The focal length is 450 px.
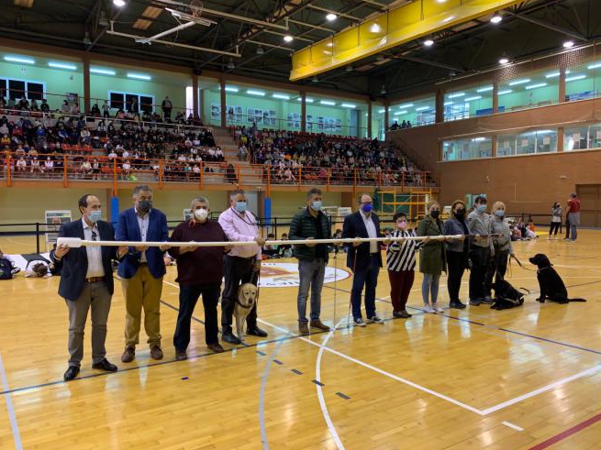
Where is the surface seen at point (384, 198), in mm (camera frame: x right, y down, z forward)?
(4581, -1443, 24551)

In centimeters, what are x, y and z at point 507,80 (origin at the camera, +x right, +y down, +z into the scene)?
(1242, -869, 2723)

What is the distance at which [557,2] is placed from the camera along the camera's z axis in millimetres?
21665

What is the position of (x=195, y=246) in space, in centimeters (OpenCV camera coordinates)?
(-114, 24, 488)

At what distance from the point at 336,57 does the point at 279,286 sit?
409 inches

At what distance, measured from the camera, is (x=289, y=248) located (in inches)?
560

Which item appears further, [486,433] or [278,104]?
[278,104]

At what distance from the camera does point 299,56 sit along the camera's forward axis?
59.4 ft

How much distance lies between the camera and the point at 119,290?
8.98 metres

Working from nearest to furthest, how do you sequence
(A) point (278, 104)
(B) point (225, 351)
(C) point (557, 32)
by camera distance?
(B) point (225, 351) < (C) point (557, 32) < (A) point (278, 104)

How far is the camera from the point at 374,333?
6.06m

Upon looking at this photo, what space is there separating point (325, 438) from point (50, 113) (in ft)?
80.7

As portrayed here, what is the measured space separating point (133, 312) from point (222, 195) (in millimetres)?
23048

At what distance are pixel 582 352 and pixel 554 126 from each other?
23.4 m

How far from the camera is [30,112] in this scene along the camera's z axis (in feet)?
71.5

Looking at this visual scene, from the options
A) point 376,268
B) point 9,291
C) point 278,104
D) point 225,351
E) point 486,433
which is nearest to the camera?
point 486,433

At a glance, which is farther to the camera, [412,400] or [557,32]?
[557,32]

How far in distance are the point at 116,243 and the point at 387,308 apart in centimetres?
465

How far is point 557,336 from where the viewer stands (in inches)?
232

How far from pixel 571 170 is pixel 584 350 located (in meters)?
22.5

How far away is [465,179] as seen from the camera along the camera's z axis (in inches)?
1169

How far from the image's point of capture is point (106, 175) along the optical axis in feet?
61.8

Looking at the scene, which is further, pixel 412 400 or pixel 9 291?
pixel 9 291
